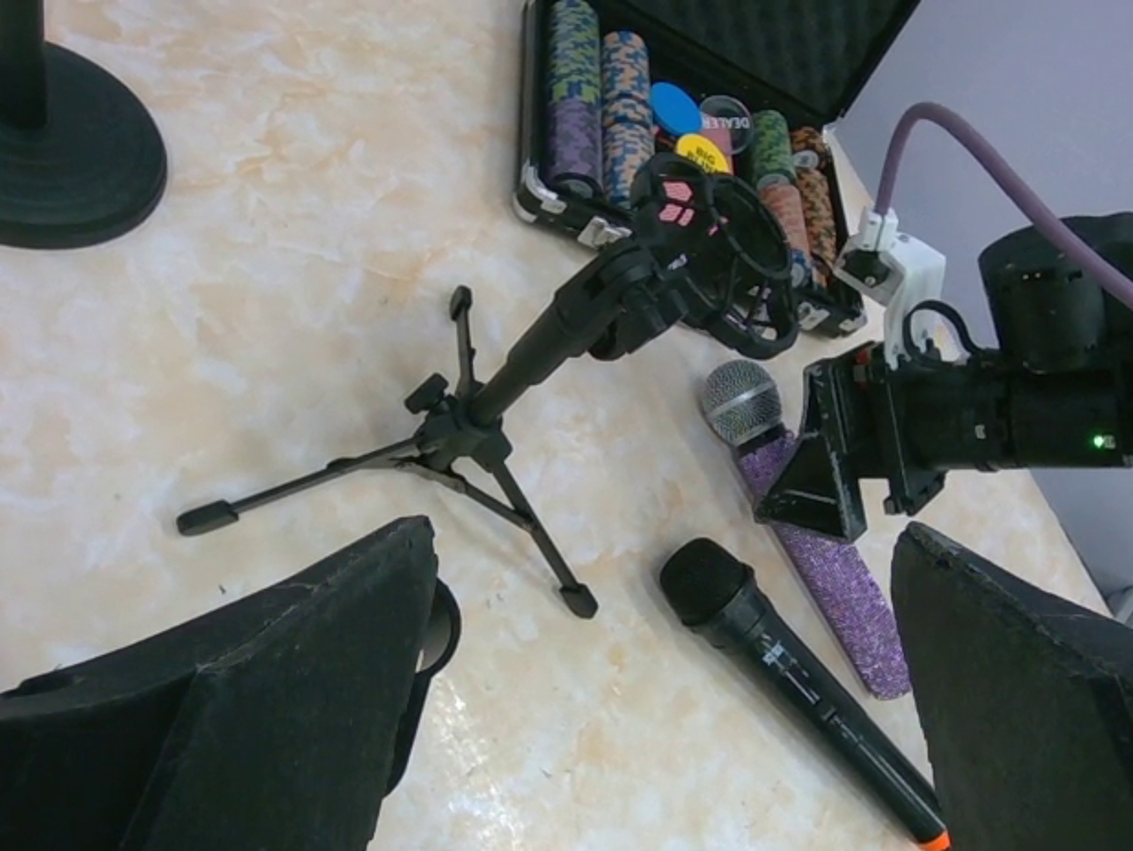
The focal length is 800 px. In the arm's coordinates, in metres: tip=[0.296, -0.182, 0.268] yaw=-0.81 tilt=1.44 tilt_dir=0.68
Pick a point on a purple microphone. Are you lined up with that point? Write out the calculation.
Purple microphone: pixel (741, 402)
Where the gripper would land if lowered vertically: (331, 750)
Gap right in the picture ≈ 0.211 m
Gap up in the picture ≈ 0.236 m
Picture right, in the arm's axes = (cos(yaw), sin(yaw)) = (cos(-0.81), sin(-0.81)) = (0.689, -0.724)
Picture up, in the arm's axes = (-sin(yaw), cos(yaw)) = (0.724, 0.689)
Move = gap right × picture right + gap up × picture up = 0.211 × (0.689, -0.724) + 0.236 × (0.724, 0.689) = (0.316, 0.010) m
Goal = tip + move = (0.296, -0.182) + (0.316, 0.010) = (0.612, -0.172) m
Length of the move = √(0.316² + 0.010²) = 0.316 m
Lined up (within 0.02 m)? 0.316 ≥ 0.02, so no
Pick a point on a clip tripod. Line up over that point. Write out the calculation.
Clip tripod: pixel (633, 292)
Where the gripper would land if lowered vertically: (331, 750)
Gap right in the picture ≈ 0.029 m
Gap up in the picture ≈ 0.120 m
Picture right, in the arm's axes = (cos(yaw), sin(yaw)) = (cos(-0.81), sin(-0.81)) = (0.689, -0.724)
Picture up, in the arm's axes = (-sin(yaw), cos(yaw)) = (0.724, 0.689)
Move = gap right × picture right + gap up × picture up = 0.029 × (0.689, -0.724) + 0.120 × (0.724, 0.689) = (0.107, 0.062) m
Goal = tip + move = (0.296, -0.182) + (0.107, 0.062) = (0.403, -0.120) m
Length of the move = √(0.107² + 0.062²) = 0.124 m
Lined up already (within 0.02 m)? 0.124 ≥ 0.02, so no
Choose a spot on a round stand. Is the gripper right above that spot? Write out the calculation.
Round stand: pixel (17, 154)
Where the gripper would land if lowered vertically: (331, 750)
Gap right in the picture ≈ -0.186 m
Gap up in the picture ≈ 0.220 m
Picture right, in the arm's axes = (cos(yaw), sin(yaw)) = (cos(-0.81), sin(-0.81)) = (0.689, -0.724)
Picture up, in the arm's axes = (-sin(yaw), cos(yaw)) = (0.724, 0.689)
Move = gap right × picture right + gap up × picture up = -0.186 × (0.689, -0.724) + 0.220 × (0.724, 0.689) = (0.031, 0.286) m
Goal = tip + move = (0.296, -0.182) + (0.031, 0.286) = (0.327, 0.104) m
Length of the move = √(0.031² + 0.286²) = 0.288 m
Lined up (within 0.02 m)? 0.288 ≥ 0.02, so no
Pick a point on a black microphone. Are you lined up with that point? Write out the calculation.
Black microphone: pixel (719, 604)
Where the gripper would land if lowered vertically: (331, 750)
Gap right in the picture ≈ 0.178 m
Gap up in the picture ≈ 0.086 m
Picture right, in the arm's axes = (cos(yaw), sin(yaw)) = (cos(-0.81), sin(-0.81)) = (0.689, -0.724)
Picture up, in the arm's axes = (-sin(yaw), cos(yaw)) = (0.724, 0.689)
Move = gap right × picture right + gap up × picture up = 0.178 × (0.689, -0.724) + 0.086 × (0.724, 0.689) = (0.185, -0.070) m
Goal = tip + move = (0.296, -0.182) + (0.185, -0.070) = (0.481, -0.252) m
Length of the move = √(0.185² + (-0.070)²) = 0.198 m
Lined up (within 0.02 m)? 0.198 ≥ 0.02, so no
